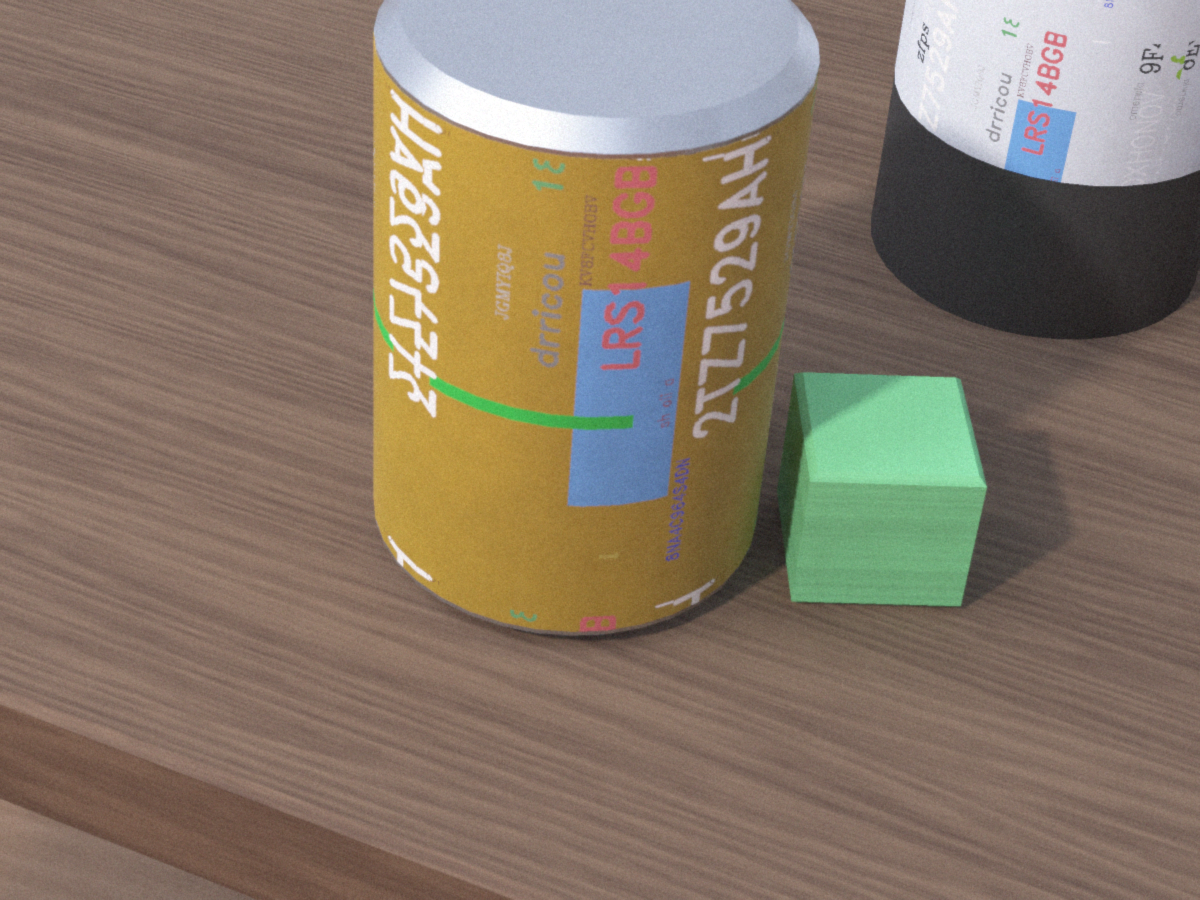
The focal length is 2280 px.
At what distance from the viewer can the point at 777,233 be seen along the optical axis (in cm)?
37.9

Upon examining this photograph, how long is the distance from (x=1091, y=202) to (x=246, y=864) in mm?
223

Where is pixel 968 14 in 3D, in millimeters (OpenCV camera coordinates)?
(76, -89, 467)

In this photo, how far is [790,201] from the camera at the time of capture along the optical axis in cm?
37.9

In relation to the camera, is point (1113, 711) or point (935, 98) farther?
point (935, 98)

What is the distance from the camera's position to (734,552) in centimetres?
42.4

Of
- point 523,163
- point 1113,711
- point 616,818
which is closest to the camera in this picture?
point 523,163

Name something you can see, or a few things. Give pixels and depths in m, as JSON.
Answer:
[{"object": "cube", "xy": [879, 489], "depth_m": 0.411}]

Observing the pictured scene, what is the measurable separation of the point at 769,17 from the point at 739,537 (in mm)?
99

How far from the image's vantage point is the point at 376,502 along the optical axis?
43.0 cm

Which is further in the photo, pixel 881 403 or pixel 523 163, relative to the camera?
pixel 881 403

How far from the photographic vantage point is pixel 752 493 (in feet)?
1.382

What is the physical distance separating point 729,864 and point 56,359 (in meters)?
0.187

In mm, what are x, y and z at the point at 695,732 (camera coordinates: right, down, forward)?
(17, 50, 402)

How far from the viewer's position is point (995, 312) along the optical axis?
50.1 centimetres

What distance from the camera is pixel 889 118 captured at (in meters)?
0.511

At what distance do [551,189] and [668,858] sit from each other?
0.113 meters

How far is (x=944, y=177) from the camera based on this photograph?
0.491 meters
